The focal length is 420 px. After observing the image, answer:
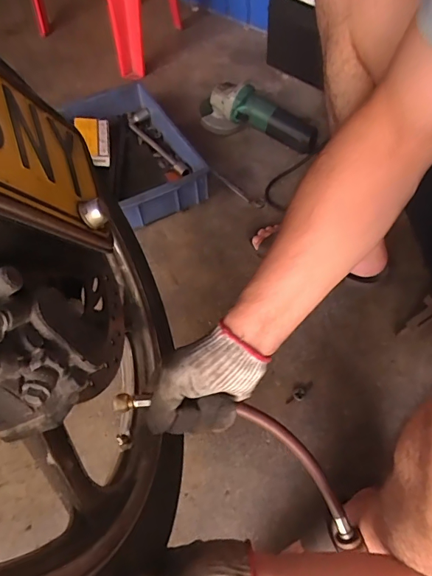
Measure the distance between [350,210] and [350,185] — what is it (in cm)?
2.2

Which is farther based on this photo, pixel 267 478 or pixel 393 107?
pixel 267 478

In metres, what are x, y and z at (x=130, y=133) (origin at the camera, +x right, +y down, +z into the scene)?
(-0.208, -0.378, 1.026)

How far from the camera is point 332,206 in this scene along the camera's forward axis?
14.87 inches

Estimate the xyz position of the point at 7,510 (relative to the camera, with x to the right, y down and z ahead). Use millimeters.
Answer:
(-296, 315, 595)

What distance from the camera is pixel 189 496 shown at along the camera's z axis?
593 mm

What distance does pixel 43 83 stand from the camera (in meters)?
1.291

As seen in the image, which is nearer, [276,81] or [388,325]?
[388,325]

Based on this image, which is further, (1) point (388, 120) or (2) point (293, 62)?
(2) point (293, 62)

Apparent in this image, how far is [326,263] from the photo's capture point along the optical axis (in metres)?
0.387

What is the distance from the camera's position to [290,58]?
3.941 ft

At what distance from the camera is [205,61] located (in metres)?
1.316

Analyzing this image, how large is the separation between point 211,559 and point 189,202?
67.6 cm

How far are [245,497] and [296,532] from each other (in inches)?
3.08

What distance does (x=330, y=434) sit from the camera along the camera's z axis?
62.5 cm

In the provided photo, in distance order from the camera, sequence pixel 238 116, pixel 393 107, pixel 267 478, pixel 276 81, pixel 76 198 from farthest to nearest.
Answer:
pixel 276 81
pixel 238 116
pixel 267 478
pixel 393 107
pixel 76 198

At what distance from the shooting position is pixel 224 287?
768 mm

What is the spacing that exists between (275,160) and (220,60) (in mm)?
550

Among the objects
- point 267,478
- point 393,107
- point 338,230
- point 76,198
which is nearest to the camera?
point 76,198

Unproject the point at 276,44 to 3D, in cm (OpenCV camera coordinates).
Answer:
(16.5, -66.7, 114.9)

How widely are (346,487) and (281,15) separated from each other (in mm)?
1074

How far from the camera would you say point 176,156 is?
38.46 inches
